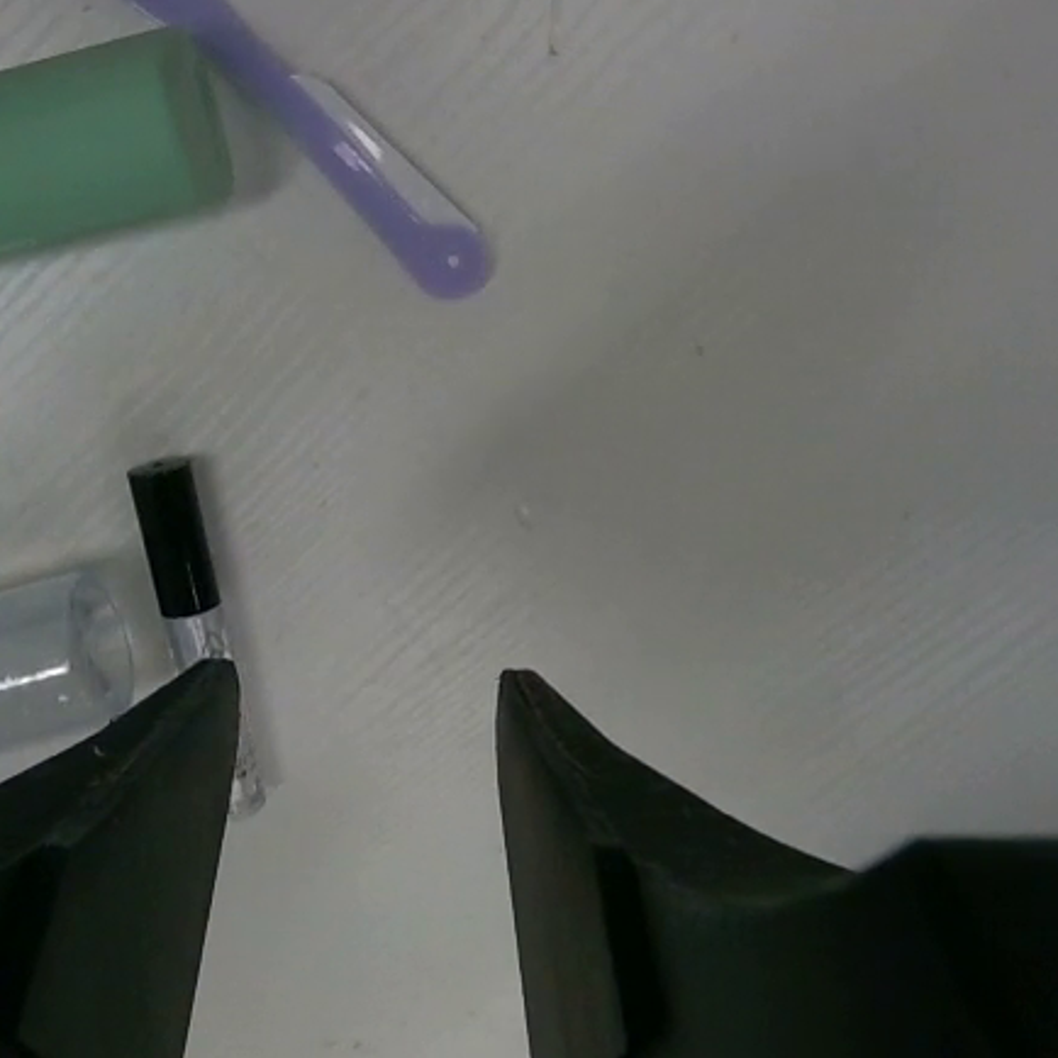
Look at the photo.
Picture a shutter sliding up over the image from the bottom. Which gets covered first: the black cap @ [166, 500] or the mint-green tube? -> the black cap
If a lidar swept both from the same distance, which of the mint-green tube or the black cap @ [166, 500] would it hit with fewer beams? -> the black cap
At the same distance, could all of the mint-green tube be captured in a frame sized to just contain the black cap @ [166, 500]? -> no
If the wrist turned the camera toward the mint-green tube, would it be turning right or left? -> left
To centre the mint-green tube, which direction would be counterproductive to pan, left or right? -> right
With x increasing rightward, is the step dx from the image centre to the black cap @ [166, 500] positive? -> no
